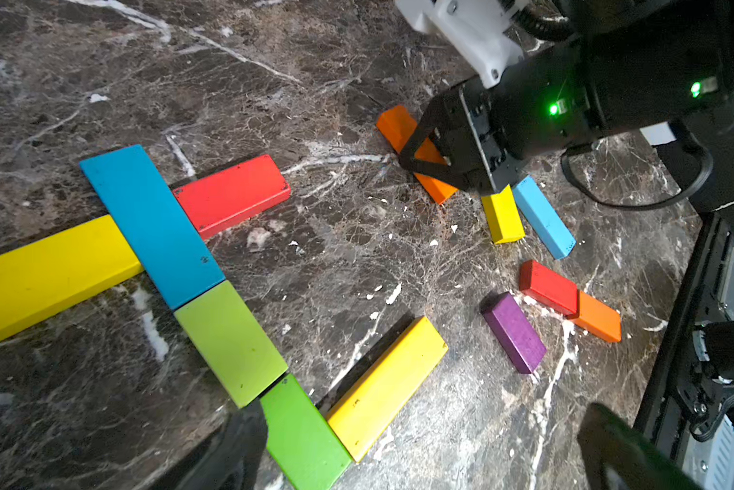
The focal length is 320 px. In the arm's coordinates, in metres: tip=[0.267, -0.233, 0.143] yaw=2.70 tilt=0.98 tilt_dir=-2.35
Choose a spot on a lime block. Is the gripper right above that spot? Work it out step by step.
Lime block: at (230, 342)
Spot straight below the gripper: (321, 406)
Offset right in the image ≈ -0.057 m
Offset up in the image ≈ 0.031 m
Image right, in the arm's axes = (cos(yaw), sin(yaw)) = (cos(2.70), sin(2.70)) = (-0.904, 0.427)
Image up, in the arm's axes = (-sin(yaw), cos(yaw)) = (-0.427, -0.904)
Move = offset right × image right + offset up × image up = -0.057 × (-0.904, 0.427) + 0.031 × (-0.427, -0.904) = (0.038, -0.052) m
New position = tip + move = (0.267, -0.233) + (0.038, -0.052) = (0.305, -0.285) m
Distance to move = √(0.038² + (-0.052)²) = 0.064 m
Lined up (within 0.02 m)? 0.064 ≥ 0.02, so no
